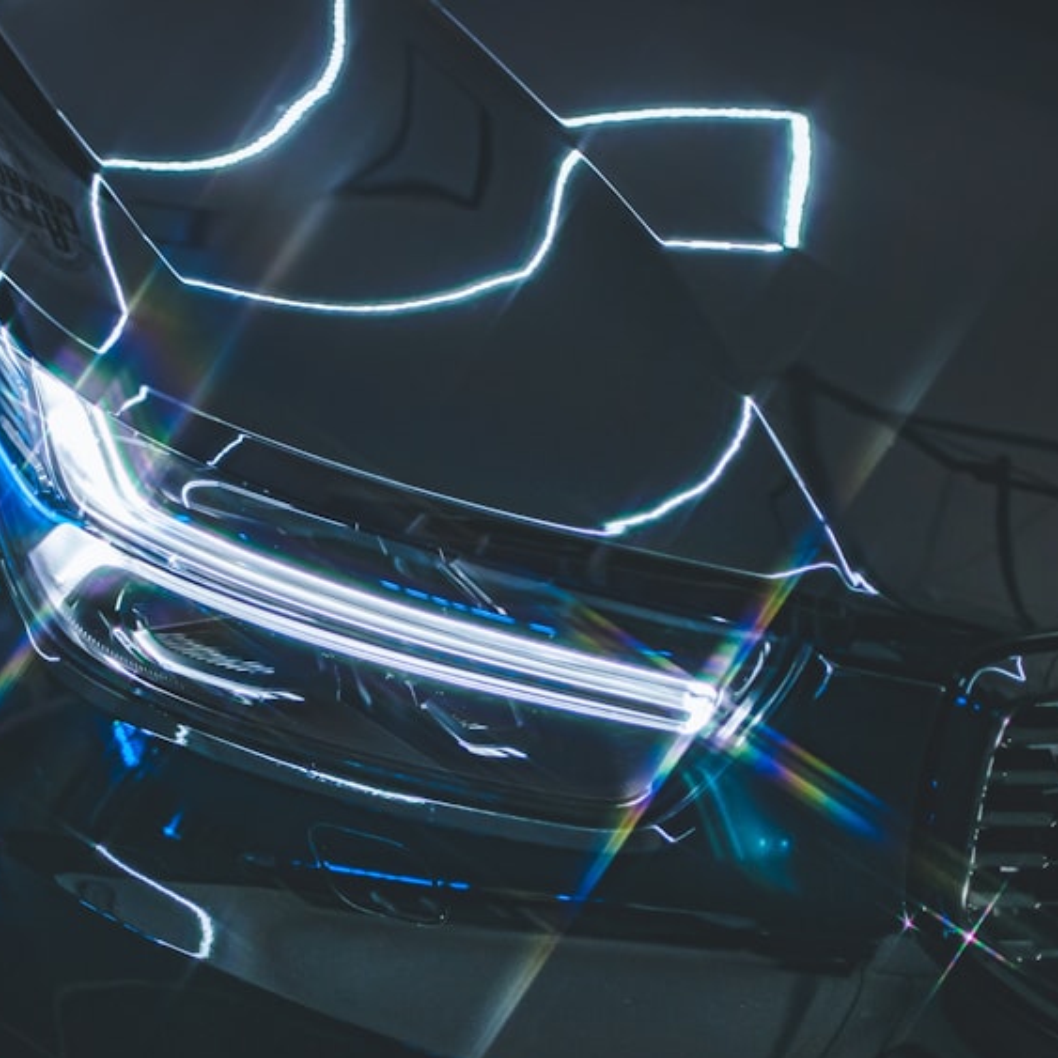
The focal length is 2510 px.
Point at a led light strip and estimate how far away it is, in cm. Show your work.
Pixel: (324, 598)
Edges: (59, 474), (690, 733)
Size in pixels = √((690 - 59)² + (733 - 474)²) = 682 px
Physical size ≈ 46.2 cm
Depth = focal length · physical size / size in pixels = 2510 · 46.2 / 682 = 170.0 cm
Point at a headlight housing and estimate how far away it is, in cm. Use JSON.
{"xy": [327, 611], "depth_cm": 169.7}
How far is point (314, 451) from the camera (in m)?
1.689
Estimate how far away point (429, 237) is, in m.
1.816
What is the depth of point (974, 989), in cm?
169.7
